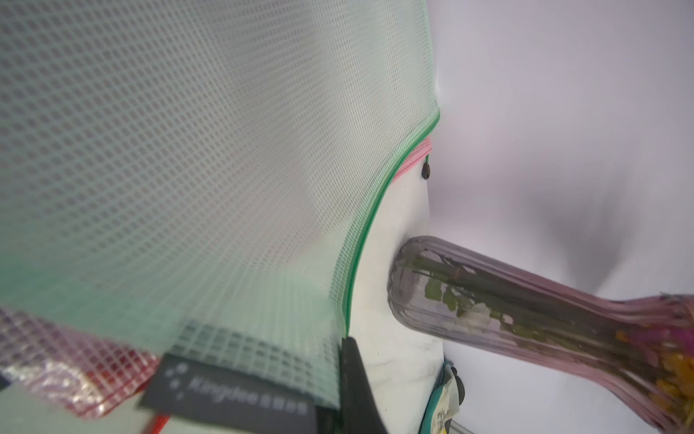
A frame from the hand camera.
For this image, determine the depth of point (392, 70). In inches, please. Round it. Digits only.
8
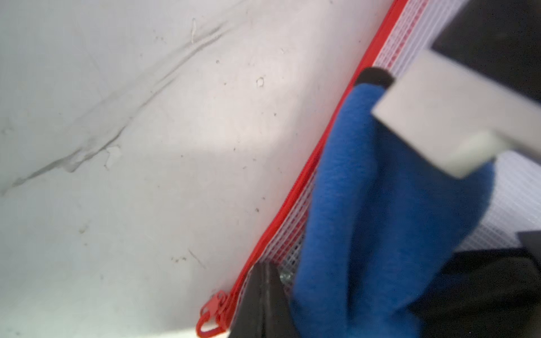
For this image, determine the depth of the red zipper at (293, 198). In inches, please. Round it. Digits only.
4
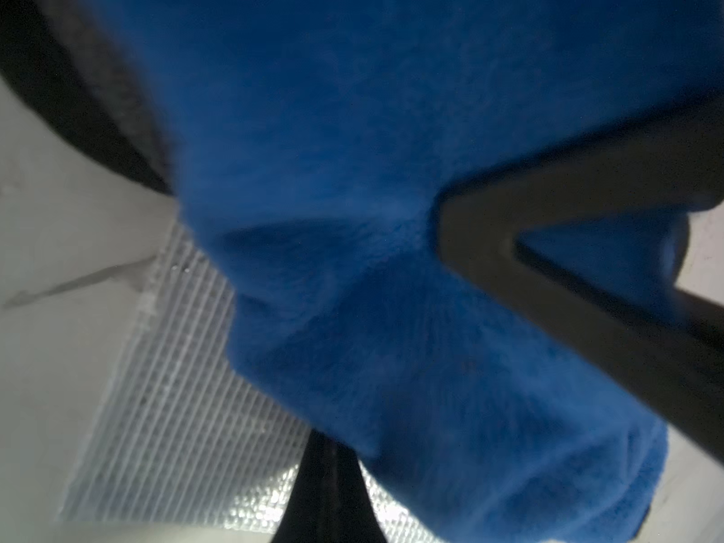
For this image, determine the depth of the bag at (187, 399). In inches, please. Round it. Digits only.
3
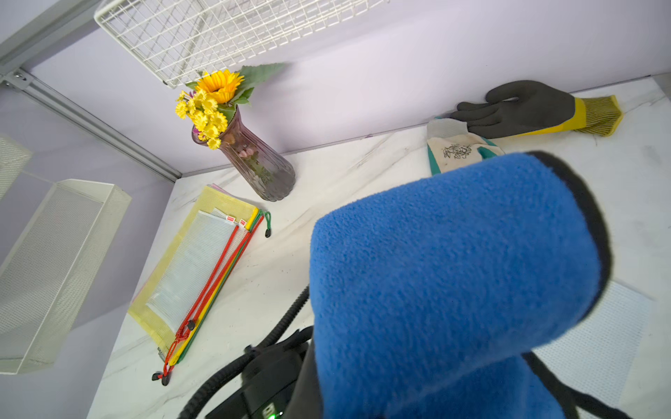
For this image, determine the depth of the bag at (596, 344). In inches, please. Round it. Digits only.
11
